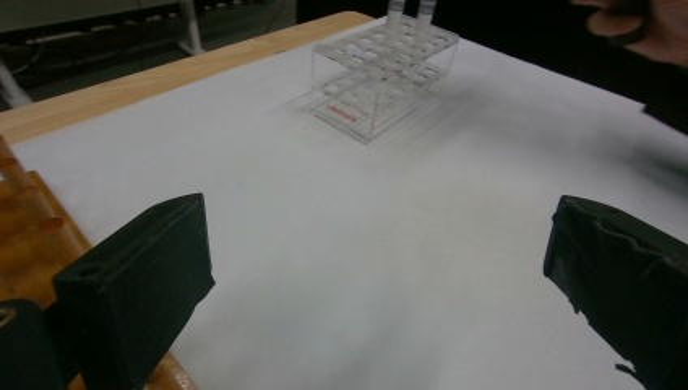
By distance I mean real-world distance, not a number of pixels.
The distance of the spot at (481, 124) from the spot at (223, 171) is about 28.7 centimetres.
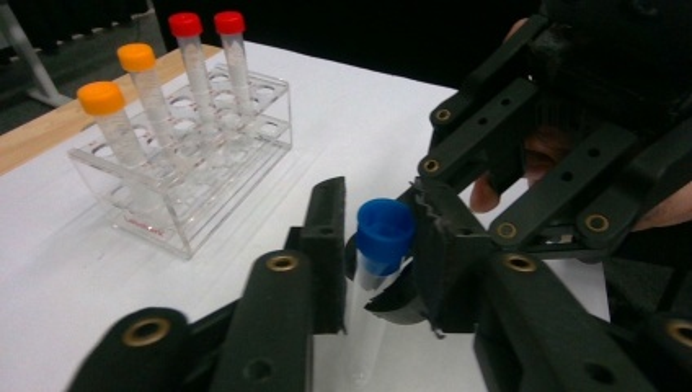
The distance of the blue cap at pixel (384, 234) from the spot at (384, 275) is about 1.4 centimetres.
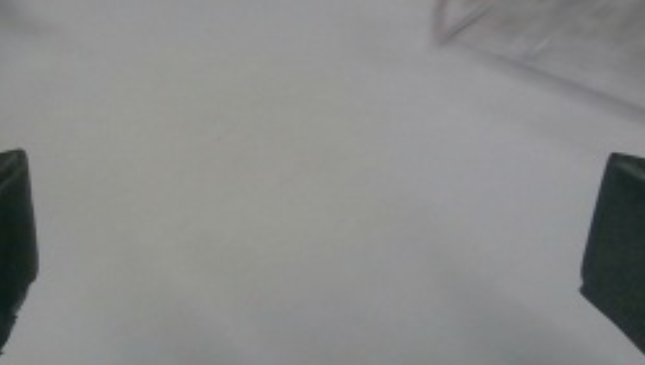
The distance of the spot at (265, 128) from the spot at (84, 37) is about 14.6 centimetres.
